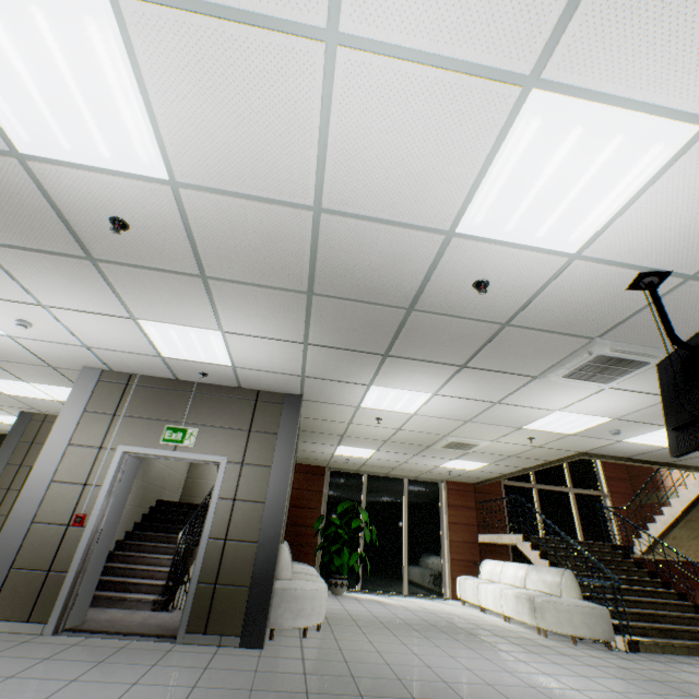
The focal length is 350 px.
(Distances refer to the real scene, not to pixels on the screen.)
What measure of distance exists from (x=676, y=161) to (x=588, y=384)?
3.16 metres

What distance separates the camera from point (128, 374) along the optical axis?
5.57 meters

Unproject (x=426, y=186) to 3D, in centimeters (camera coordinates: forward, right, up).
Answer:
(228, 50, 106)

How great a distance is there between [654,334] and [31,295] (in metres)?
6.58

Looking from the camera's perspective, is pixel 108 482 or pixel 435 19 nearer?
pixel 435 19

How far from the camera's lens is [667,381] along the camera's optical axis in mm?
2916

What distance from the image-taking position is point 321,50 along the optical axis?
66.6 inches

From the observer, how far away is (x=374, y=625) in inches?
237

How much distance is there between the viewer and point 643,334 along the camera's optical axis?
353cm

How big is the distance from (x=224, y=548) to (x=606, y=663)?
224 inches

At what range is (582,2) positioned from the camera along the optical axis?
147 centimetres

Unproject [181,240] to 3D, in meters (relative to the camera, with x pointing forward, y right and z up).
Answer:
(2.90, -1.39, 0.90)

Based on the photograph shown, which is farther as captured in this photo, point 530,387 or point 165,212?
point 530,387

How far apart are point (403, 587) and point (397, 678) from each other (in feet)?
24.4

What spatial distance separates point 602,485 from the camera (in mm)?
12539

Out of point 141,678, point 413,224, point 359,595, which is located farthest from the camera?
point 359,595

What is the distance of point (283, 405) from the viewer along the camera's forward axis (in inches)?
223

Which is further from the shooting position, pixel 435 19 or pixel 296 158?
pixel 296 158

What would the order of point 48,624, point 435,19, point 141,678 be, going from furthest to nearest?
1. point 48,624
2. point 141,678
3. point 435,19

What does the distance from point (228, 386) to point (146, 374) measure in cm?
128

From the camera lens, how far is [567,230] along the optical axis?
2496 millimetres

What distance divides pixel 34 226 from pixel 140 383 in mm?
3136

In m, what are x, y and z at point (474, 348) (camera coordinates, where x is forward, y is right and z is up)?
(4.04, 1.45, 0.01)
